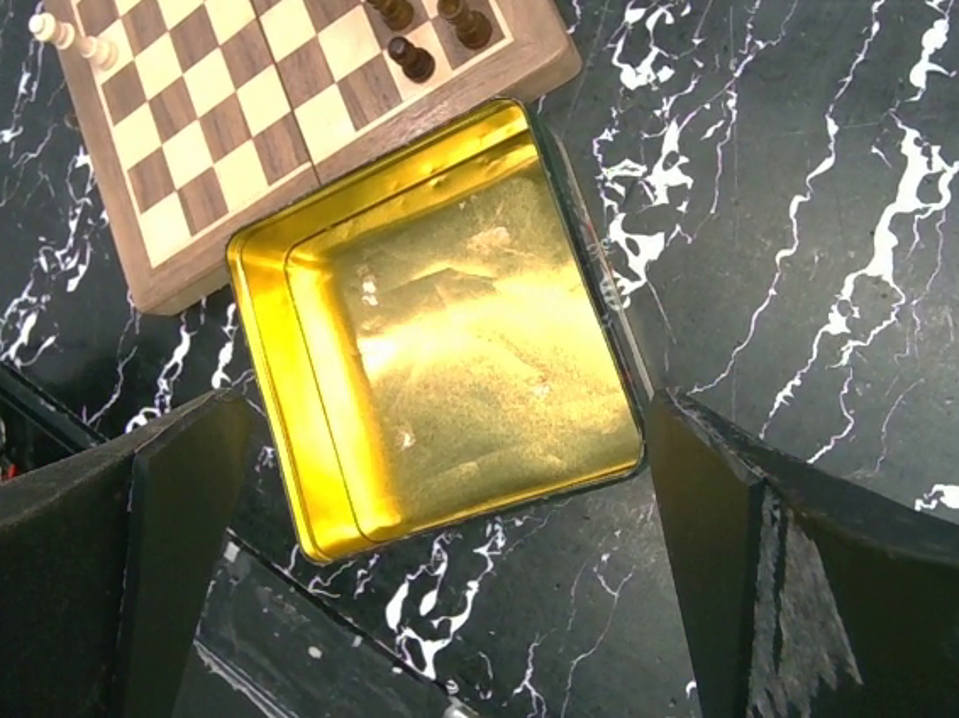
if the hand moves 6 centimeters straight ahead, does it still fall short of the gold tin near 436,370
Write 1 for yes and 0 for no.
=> 1
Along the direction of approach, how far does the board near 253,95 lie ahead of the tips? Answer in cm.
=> 27.2 centimeters
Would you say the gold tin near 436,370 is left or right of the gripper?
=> left
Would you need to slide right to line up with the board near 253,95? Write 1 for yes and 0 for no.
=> 0
